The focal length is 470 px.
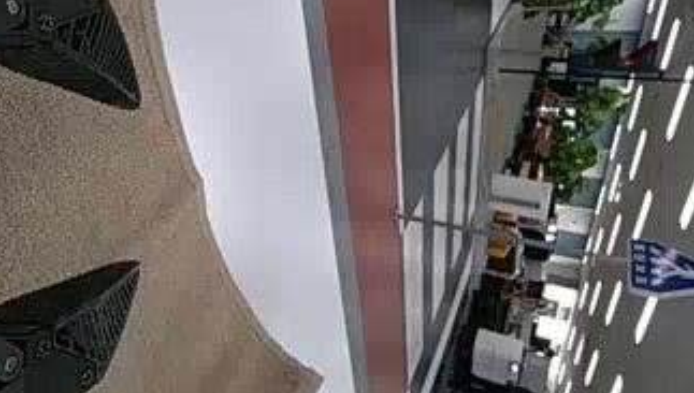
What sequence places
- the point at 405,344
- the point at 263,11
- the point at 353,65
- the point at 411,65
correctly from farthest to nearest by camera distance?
the point at 405,344 → the point at 411,65 → the point at 353,65 → the point at 263,11

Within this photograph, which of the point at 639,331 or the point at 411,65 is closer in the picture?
the point at 411,65

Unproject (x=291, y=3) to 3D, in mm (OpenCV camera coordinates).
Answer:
(-50, -170, 402)

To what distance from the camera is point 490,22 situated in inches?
245.07

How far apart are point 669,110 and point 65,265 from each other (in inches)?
383.69

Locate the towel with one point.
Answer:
(46,172)

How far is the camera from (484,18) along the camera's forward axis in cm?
577.5

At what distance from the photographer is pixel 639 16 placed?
11.375m

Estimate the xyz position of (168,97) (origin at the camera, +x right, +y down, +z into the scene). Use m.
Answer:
(-0.121, -0.067, 0.304)

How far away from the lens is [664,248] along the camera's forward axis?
3079 mm

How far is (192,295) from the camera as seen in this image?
0.363m

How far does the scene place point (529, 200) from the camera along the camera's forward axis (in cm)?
749.2

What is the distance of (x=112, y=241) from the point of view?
0.954 ft

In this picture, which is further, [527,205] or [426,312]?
[527,205]

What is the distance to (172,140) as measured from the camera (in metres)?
0.316

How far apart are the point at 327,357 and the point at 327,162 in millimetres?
1871

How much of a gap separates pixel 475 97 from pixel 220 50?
601.1 centimetres

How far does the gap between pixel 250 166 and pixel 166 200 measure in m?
0.093
